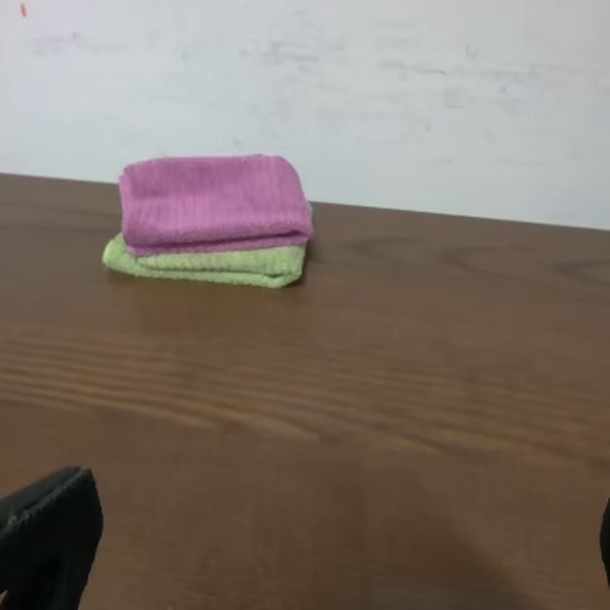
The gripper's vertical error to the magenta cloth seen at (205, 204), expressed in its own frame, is 2.2 in down.
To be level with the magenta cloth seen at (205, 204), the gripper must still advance 15.2 in.
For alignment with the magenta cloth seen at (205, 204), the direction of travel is left.
